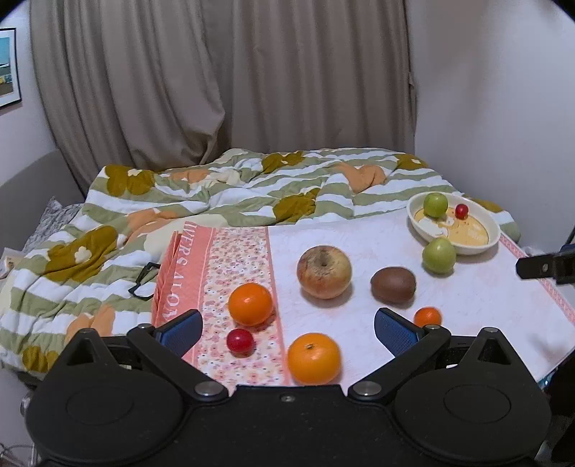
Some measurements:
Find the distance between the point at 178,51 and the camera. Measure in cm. 97.4 cm
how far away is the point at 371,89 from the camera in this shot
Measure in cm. 133.5 cm
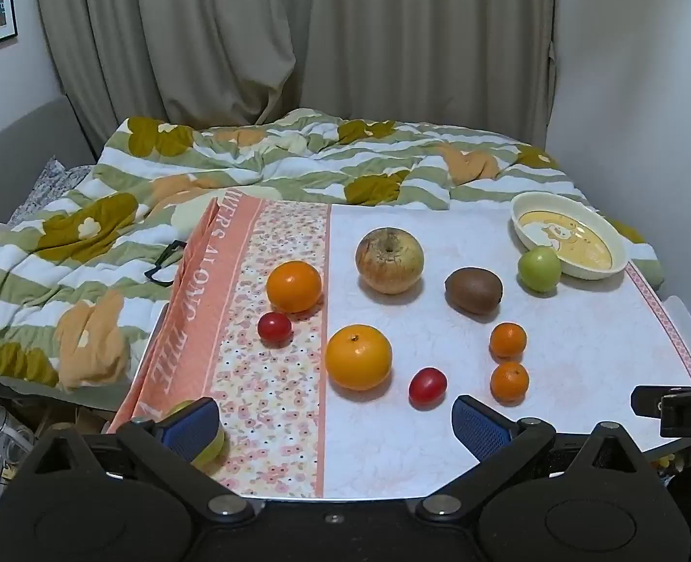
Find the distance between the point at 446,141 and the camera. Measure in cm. 124.1 cm
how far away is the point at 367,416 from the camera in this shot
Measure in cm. 29.5 cm
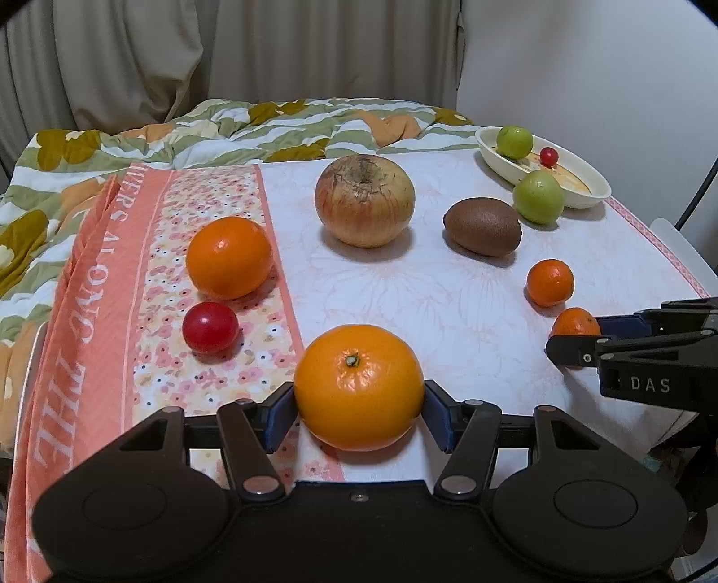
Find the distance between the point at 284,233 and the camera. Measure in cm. 26.1 cm
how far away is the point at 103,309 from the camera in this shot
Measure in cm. 19.8 cm
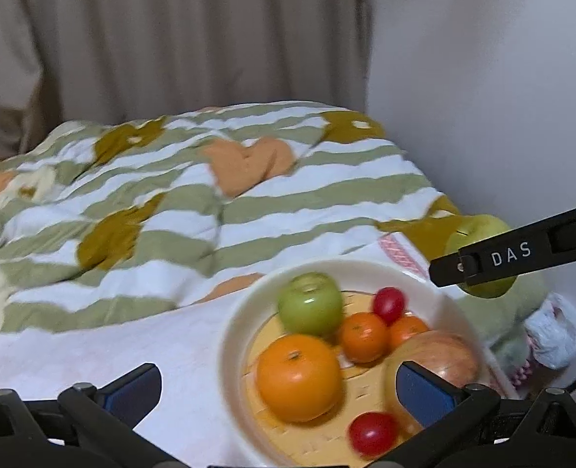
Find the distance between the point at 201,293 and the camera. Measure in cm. 55.5 cm
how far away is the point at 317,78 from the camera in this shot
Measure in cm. 134.5 cm
